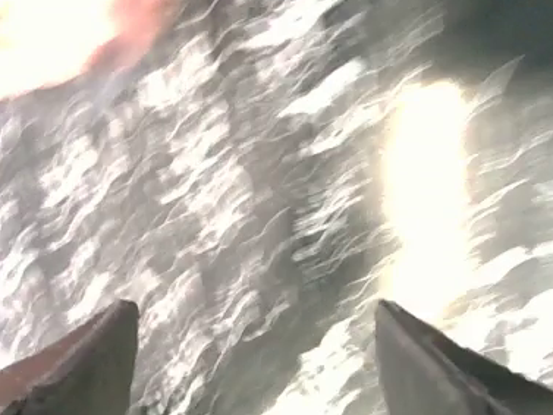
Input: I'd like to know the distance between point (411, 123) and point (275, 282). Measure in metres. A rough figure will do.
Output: About 0.16m
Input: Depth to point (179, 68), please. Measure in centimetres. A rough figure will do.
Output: About 42cm
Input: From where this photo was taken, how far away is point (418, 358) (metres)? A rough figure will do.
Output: About 0.11m
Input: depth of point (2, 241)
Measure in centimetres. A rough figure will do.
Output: About 64cm
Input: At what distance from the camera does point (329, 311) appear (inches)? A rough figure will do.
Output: About 16in
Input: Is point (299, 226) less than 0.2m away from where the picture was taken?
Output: No
